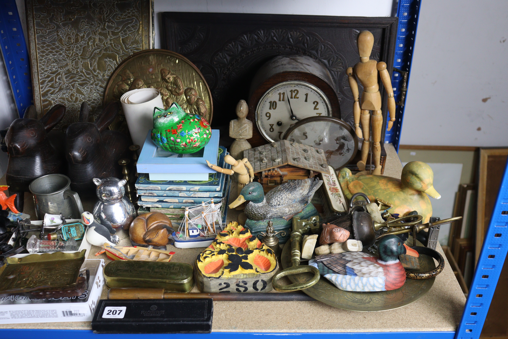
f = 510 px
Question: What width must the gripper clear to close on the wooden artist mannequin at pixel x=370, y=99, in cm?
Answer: 8.4 centimetres

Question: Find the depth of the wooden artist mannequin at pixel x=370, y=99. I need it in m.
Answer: 1.108 metres

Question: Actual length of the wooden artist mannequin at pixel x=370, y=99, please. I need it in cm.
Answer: 31.0 centimetres

